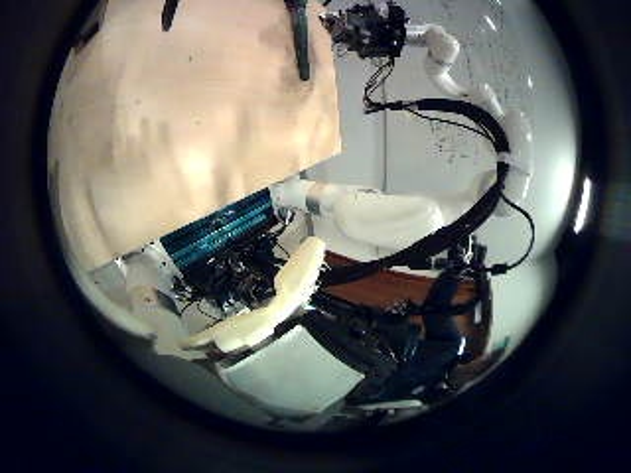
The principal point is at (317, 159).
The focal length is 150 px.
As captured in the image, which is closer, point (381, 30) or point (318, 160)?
point (381, 30)

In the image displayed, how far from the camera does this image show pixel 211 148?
252 mm

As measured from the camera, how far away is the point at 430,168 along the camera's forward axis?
91.9 centimetres

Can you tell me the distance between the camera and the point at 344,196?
0.324 m

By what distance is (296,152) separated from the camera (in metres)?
0.469

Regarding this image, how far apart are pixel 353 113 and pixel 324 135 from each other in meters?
0.677

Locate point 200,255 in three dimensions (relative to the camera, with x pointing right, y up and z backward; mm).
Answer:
(-288, -234, -260)

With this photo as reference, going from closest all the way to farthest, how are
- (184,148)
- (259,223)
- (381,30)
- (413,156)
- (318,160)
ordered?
(184,148) → (381,30) → (259,223) → (318,160) → (413,156)

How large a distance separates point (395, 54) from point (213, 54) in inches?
18.27

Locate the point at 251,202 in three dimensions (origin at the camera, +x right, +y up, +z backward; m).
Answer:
(-0.191, -0.122, -0.400)

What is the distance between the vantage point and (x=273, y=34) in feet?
1.087

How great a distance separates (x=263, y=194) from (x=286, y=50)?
44.5cm

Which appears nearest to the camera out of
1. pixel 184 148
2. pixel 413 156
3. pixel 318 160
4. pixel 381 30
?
pixel 184 148

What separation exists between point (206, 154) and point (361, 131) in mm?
1111

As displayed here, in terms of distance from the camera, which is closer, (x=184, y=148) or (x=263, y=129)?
(x=184, y=148)

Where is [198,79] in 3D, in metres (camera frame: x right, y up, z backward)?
(-0.223, 0.149, -0.208)

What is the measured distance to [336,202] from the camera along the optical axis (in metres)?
0.330

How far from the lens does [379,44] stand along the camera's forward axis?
328 millimetres

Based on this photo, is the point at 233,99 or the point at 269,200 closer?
the point at 233,99

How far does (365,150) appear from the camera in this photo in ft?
3.909

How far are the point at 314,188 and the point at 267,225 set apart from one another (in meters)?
0.203

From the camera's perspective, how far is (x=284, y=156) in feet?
1.399

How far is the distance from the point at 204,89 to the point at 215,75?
1.56 inches
